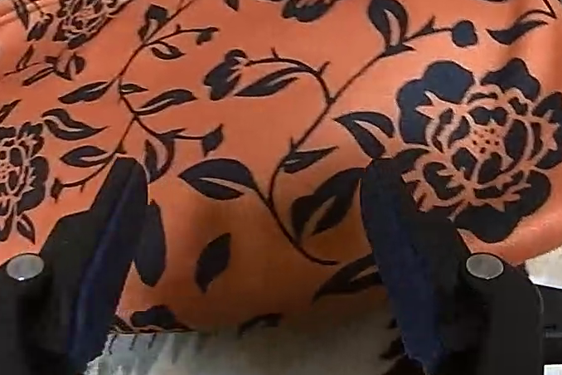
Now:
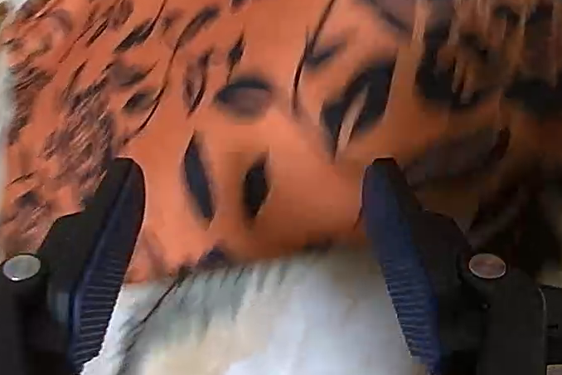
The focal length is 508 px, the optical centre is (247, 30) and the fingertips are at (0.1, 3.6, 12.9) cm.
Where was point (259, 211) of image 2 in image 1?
[209, 283]
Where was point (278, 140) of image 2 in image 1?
[244, 224]
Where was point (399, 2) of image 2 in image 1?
[378, 132]
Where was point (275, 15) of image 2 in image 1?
[260, 115]
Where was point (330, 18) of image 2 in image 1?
[315, 131]
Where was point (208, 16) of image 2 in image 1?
[180, 97]
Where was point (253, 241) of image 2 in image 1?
[198, 309]
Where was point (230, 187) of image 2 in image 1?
[184, 256]
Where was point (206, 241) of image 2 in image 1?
[146, 301]
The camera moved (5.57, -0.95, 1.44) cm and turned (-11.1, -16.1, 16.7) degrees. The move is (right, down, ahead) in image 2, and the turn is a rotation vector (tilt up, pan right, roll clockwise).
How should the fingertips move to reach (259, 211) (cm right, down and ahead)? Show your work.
In image 1: (209, 283)
Lens distortion: large, but it mostly cancels out here
Without the rotation = (209, 283) rotated by (11.1, 16.1, -16.7) degrees = (408, 157)
Shift in x = 408 - 259 = 149 px
Pixels from centre = 408 - 247 = 161 px
Depth = (focal length * move right - pixels from centre * move ahead) / shift = (508 * 5.57 - 161 * 1.44) / 149 = (2829.56 - 231.84) / 149 = 2597.72 / 149 = 17.4 cm
Right of the camera ≈ 0.4 cm
Down from the camera ≈ 6.5 cm
From the fingertips = (right, down, depth) - fingertips = (0.4, 6.5, 17.4) - (0.1, 3.6, 12.9) = (0.3, 2.9, 4.5) cm
If I closed now, would that point be between the fingertips? no
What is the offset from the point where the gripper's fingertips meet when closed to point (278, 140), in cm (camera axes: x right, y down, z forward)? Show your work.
In image 1: (244, 224)
Lens distortion: small
Without the rotation = (244, 224) rotated by (11.1, 16.1, -16.7) degrees = (428, 97)
Shift in x = 428 - 278 = 150 px
Pixels from centre = 428 - 247 = 181 px
Depth = (focal length * move right - pixels from centre * move ahead) / shift = (508 * 5.57 - 181 * 1.44) / 150 = (2829.56 - 260.64) / 150 = 2568.92 / 150 = 17.1 cm
Right of the camera = (x - centre x) * depth / focal length = (278 - 247) * 17.1 / 508 = 1.0 cm
Down from the camera = (y - centre y) * depth / focal length = (140 - 30) * 17.1 / 508 = 3.7 cm
From the fingertips = (right, down, depth) - fingertips = (1.0, 3.7, 17.1) - (0.1, 3.6, 12.9) = (0.9, 0.1, 4.2) cm
If I closed now, would that point be between the fingertips? no
